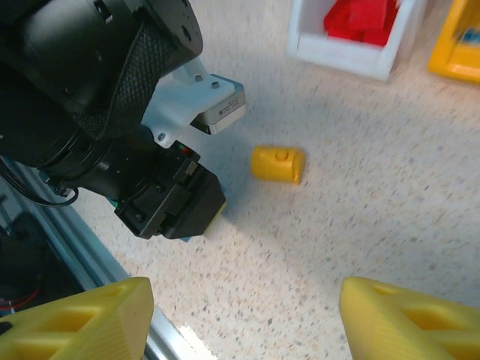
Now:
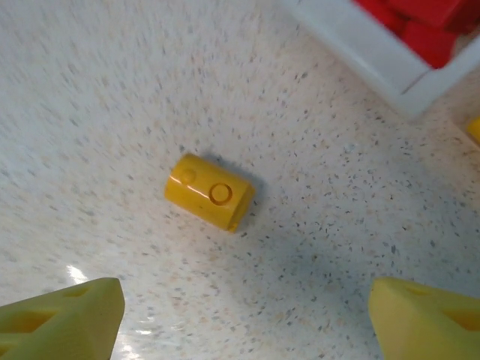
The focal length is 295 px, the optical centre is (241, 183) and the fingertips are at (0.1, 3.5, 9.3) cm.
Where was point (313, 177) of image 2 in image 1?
[341, 137]
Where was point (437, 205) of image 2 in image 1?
[434, 125]
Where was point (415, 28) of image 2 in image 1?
[369, 34]
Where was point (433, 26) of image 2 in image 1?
[379, 29]
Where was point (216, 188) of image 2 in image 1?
[278, 153]
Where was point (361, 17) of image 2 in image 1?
[333, 41]
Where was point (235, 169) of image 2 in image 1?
[289, 147]
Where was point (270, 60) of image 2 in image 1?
[293, 87]
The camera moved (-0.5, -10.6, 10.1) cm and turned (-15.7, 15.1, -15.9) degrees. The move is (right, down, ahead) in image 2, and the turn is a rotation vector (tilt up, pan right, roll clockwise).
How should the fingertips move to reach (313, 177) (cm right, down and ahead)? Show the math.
Same point in image 1: (341, 137)
Lens distortion: small
Without the rotation = (341, 137) rotated by (15.7, -15.1, 15.9) degrees = (284, 74)
Disparity in y = 74 − 177 = -103 px
Pixels from centre = 74 − 183 = -109 px
Depth = (focal length × move down − pixels from centre × move ahead) / disparity = (295 × (-10.6) − (-109) × 10.1) / (-103) = (-3127 − (-1100.9)) / (-103) = -2026.1 / (-103) = 19.7 cm
Right of the camera = (x − centre x) × depth / focal length = (313 − 241) × 19.7 / 295 = 4.8 cm
Down from the camera = (y − centre y) × depth / focal length = (177 − 183) × 19.7 / 295 = -0.4 cm
From the fingertips = (right, down, depth) − fingertips = (4.8, -0.4, 19.7) − (0.1, 3.5, 9.3) = (4.7, -3.9, 10.4) cm
Would the fingertips close on that exact spot? no
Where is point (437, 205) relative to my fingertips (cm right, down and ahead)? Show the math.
Same point in image 1: (434, 125)
Lens distortion: small
Without the rotation = (434, 125) rotated by (15.7, -15.1, 15.9) degrees = (365, 92)
Disparity in y = 92 − 205 = -113 px
Pixels from centre = 92 − 183 = -91 px
Depth = (focal length × move down − pixels from centre × move ahead) / disparity = (295 × (-10.6) − (-91) × 10.1) / (-113) = (-3127 − (-919.1)) / (-113) = -2207.9 / (-113) = 19.5 cm
Right of the camera ≈ 13.1 cm
Down from the camera ≈ 1.5 cm
From the fingertips = (right, down, depth) − fingertips = (13.1, 1.5, 19.5) − (0.1, 3.5, 9.3) = (13.0, -2.0, 10.2) cm
Would the fingertips close on that exact spot? no
